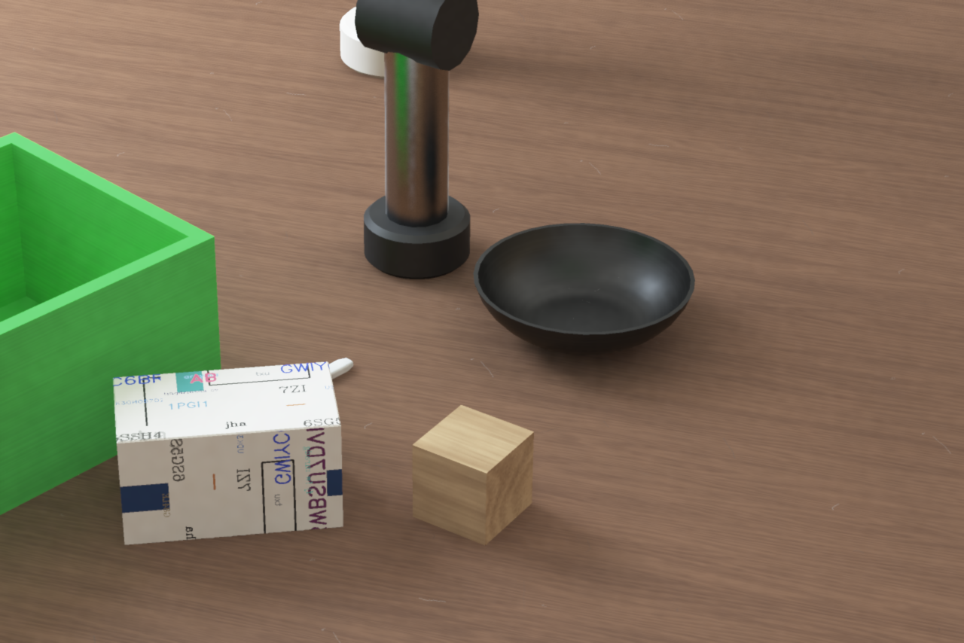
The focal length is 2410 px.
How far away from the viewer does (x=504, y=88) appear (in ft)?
6.36

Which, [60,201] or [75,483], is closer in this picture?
[75,483]

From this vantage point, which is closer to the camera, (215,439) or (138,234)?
(215,439)

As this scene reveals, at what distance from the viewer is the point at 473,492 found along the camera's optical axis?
1399 millimetres

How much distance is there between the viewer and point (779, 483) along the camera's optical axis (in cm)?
147.1

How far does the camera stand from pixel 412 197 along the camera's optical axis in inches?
65.17

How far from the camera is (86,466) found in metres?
1.47

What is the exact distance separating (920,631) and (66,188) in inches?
24.06

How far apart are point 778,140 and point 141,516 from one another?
2.234 ft

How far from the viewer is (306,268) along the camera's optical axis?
1.69 meters

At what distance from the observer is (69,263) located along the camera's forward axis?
1.59 m

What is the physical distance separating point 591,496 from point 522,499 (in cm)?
4.6

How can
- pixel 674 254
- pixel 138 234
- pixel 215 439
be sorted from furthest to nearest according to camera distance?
pixel 674 254 > pixel 138 234 > pixel 215 439

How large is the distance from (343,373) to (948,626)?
0.43 m

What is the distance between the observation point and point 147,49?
199.2 centimetres

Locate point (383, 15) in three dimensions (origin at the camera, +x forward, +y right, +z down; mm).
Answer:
(1589, -65, -202)

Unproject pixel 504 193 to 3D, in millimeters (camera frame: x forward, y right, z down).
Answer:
(1786, 16, -95)
